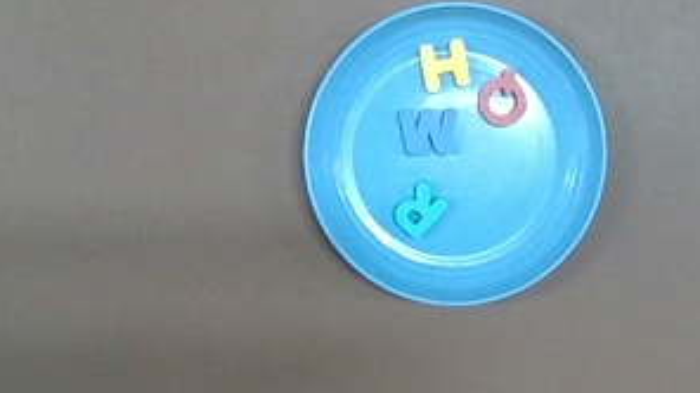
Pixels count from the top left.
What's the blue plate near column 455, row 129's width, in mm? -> 196 mm
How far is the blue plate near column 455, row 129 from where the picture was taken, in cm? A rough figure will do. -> 61 cm
